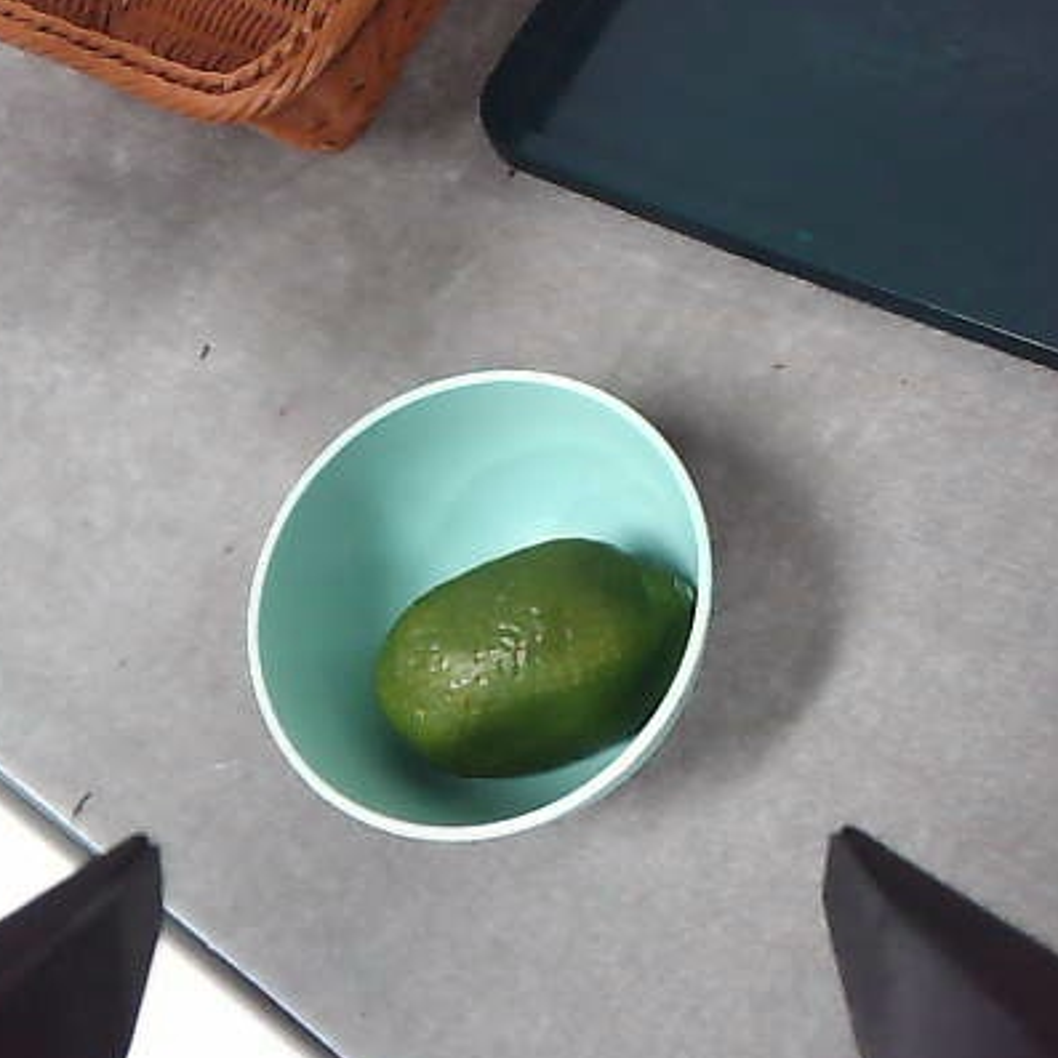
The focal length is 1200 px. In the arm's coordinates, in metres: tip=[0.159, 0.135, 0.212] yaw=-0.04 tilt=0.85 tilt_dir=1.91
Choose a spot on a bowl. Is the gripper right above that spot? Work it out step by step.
Bowl: pixel (393, 521)
Going straight down, the gripper lands at: (800, 1006)
Error right in the picture ≈ -0.096 m
Error up in the picture ≈ 0.127 m
Picture right, in the arm's axes = (cos(yaw), sin(yaw)) = (cos(-0.04), sin(-0.04)) = (0.999, -0.040)
Picture up, in the arm's axes = (-sin(yaw), cos(yaw)) = (0.040, 0.999)
Move = error right × picture right + error up × picture up = -0.096 × (0.999, -0.040) + 0.127 × (0.040, 0.999) = (-0.091, 0.131) m
New position = tip + move = (0.159, 0.135) + (-0.091, 0.131) = (0.068, 0.266) m
Distance to move = √((-0.091)² + 0.131²) = 0.160 m
Lined up (within 0.02 m)? 0.160 ≥ 0.02, so no
